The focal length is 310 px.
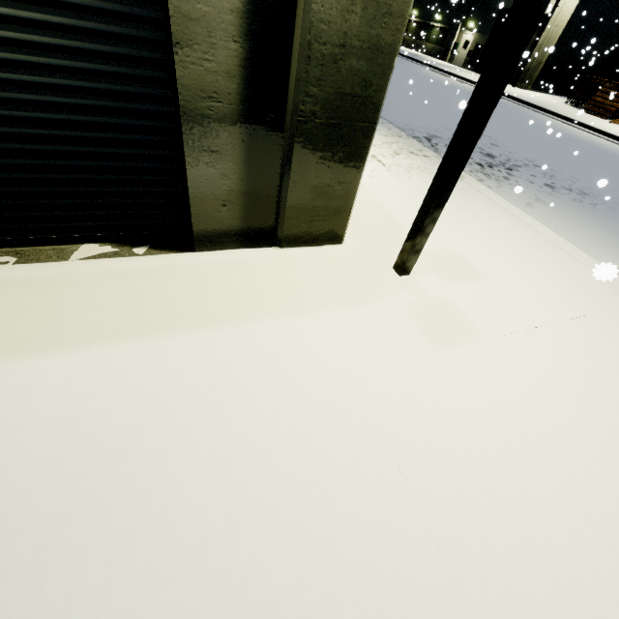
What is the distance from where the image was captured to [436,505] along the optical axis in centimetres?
221

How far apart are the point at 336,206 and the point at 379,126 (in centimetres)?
710

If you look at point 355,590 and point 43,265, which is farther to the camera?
point 43,265

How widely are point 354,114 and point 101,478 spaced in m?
3.75

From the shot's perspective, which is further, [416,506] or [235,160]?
[235,160]

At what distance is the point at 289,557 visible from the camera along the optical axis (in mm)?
1864

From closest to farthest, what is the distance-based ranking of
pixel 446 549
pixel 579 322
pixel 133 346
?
pixel 446 549, pixel 133 346, pixel 579 322

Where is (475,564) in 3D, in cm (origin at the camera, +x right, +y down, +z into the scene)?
(107, 165, 200)

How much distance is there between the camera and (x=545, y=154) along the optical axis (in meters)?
11.7

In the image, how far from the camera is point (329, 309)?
3418 millimetres

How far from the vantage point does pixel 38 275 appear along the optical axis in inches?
120

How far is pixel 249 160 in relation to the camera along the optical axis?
131 inches

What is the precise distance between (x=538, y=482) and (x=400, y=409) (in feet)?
3.80

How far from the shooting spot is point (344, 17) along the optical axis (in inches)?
101

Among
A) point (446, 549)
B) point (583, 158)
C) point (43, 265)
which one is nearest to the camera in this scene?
point (446, 549)

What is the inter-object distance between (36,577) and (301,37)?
4.06 metres

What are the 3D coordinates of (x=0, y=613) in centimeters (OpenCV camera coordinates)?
(-152, 150, 152)

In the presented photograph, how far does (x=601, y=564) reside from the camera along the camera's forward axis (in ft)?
6.98

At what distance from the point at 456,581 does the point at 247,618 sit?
128 cm

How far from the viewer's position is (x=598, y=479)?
2.56 m

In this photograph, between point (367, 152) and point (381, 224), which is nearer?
point (367, 152)

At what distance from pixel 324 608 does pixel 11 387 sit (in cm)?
259

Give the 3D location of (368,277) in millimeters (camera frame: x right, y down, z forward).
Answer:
(750, -415, 3969)
